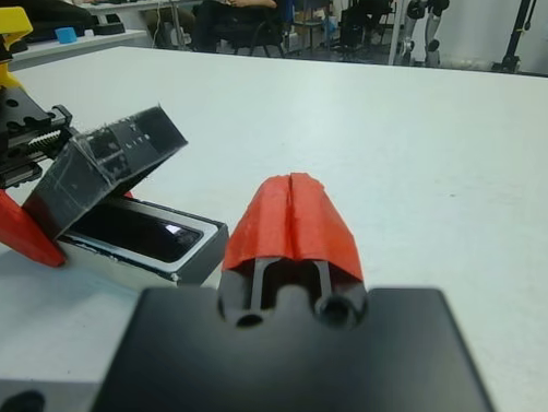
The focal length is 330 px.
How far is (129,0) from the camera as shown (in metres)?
2.14

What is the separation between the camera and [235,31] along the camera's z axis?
2.48 metres

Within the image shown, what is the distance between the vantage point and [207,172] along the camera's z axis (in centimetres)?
29.3

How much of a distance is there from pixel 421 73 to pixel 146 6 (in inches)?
83.68

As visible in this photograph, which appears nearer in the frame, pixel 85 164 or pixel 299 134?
pixel 85 164

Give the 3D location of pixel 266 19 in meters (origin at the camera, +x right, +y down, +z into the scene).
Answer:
(-0.050, -1.376, 2.427)

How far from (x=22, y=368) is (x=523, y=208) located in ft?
1.03

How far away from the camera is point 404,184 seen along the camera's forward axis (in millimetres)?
263

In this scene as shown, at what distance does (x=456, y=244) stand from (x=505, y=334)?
6.5 centimetres

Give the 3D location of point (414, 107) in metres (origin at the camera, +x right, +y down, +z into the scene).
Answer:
(0.179, -0.125, 0.410)

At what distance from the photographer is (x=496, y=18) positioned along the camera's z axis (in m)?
2.25

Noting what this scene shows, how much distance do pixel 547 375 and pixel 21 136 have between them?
12.00 inches

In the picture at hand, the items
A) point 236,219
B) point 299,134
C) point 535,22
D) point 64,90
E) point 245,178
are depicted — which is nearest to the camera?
point 236,219

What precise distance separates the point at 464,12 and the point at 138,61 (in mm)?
2610

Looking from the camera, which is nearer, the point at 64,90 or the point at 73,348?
the point at 73,348

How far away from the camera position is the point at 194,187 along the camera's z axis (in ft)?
0.90

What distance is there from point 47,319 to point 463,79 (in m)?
0.59

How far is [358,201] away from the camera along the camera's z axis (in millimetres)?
246

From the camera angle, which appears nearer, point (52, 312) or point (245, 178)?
point (52, 312)

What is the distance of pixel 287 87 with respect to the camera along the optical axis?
506 millimetres

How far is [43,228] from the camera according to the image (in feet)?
0.64

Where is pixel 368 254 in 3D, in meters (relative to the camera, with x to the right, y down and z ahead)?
(0.059, 0.030, 0.200)

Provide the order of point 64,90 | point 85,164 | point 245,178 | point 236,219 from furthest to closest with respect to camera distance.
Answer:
point 64,90 → point 245,178 → point 236,219 → point 85,164
